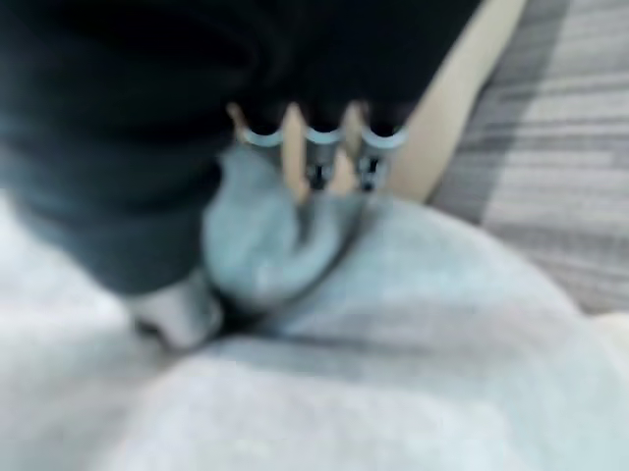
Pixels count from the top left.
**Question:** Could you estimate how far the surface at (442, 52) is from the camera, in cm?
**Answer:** 6.6 cm

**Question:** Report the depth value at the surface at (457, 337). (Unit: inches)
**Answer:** 3.4 in

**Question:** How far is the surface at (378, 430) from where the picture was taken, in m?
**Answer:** 0.075 m

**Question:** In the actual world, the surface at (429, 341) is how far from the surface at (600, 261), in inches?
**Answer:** 12.0 in

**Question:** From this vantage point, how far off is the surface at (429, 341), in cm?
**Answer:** 8.6 cm

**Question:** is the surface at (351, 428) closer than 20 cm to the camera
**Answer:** Yes

